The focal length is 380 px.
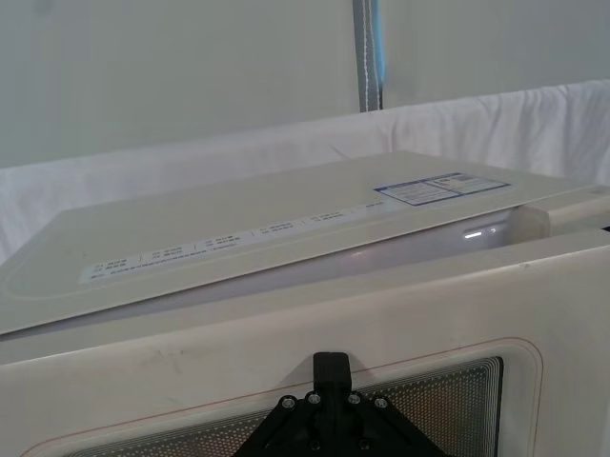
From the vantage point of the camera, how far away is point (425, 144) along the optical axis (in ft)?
1.978

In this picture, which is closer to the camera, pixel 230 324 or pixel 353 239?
pixel 230 324

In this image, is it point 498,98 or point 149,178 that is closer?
point 149,178

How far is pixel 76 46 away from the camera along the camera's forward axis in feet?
2.086

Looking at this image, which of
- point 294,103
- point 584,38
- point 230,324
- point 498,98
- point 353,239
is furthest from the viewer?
point 584,38

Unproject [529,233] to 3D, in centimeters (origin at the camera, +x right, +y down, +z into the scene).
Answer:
(14.8, 0.3, 25.1)

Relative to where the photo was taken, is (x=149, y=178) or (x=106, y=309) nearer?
(x=106, y=309)

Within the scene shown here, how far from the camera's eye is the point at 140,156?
0.487 m

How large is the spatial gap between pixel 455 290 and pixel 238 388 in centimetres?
11.1

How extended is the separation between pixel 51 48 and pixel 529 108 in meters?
0.818

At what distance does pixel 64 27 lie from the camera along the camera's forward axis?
62.4 cm

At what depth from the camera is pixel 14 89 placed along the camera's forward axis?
2.047 ft

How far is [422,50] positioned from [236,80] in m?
0.418

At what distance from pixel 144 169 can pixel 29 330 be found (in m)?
0.336

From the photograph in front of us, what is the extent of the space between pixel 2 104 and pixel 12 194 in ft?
0.965

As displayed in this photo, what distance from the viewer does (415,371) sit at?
0.602 ft

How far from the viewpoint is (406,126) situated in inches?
23.17

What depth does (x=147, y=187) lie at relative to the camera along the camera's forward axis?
48.5 cm

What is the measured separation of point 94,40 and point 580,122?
882 millimetres

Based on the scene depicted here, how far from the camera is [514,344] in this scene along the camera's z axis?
18.8 centimetres

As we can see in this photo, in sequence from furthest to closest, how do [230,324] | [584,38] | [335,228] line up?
[584,38]
[335,228]
[230,324]

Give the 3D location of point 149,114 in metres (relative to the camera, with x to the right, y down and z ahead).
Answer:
(-0.296, -0.214, 0.700)

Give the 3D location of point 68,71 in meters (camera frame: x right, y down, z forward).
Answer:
(-0.411, -0.271, 0.642)
